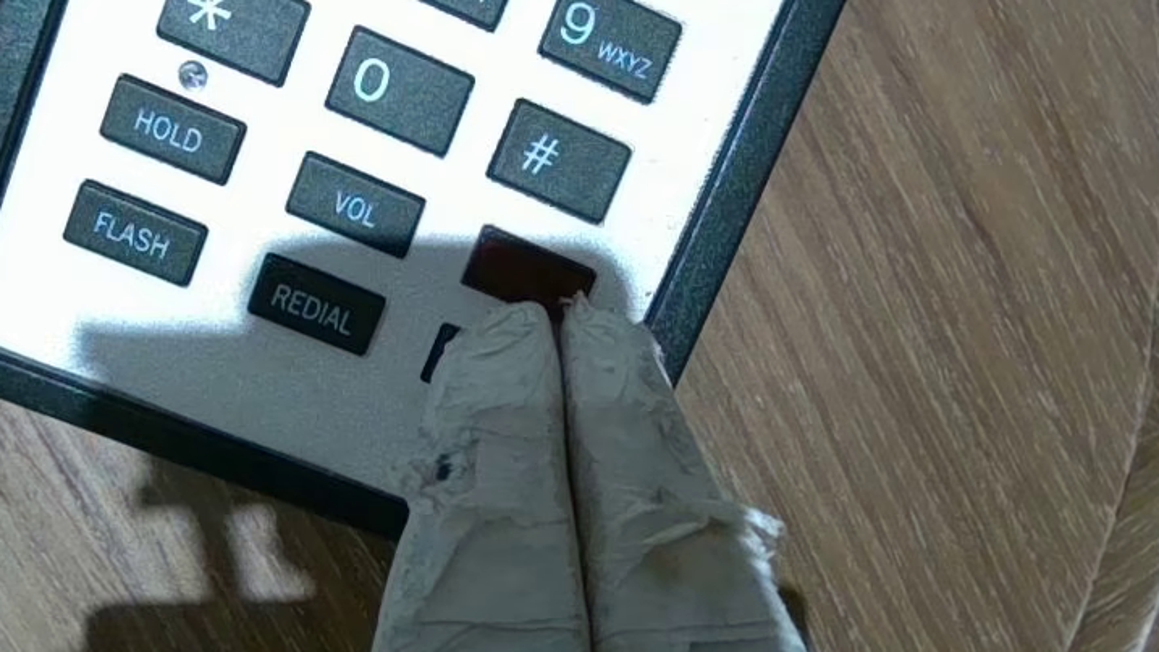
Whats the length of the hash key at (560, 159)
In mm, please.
15 millimeters
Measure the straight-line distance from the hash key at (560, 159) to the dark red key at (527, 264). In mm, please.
13 millimeters
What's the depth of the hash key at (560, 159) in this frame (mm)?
121 millimeters
